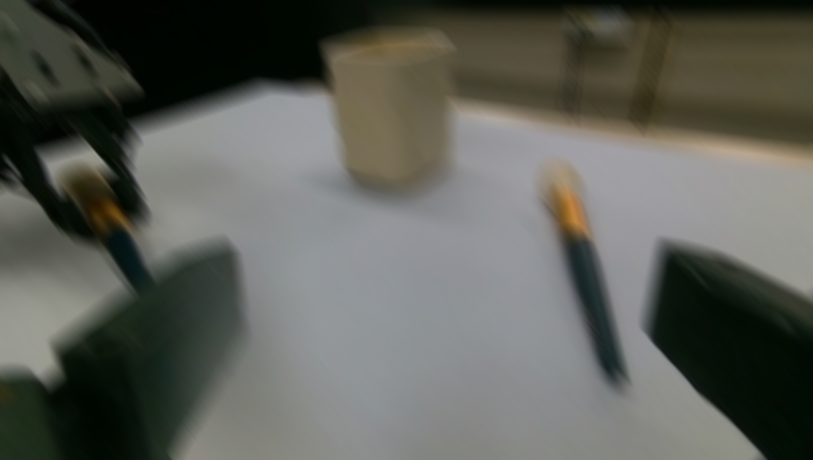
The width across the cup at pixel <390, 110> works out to 0.096m.
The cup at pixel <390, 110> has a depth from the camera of 0.308m.
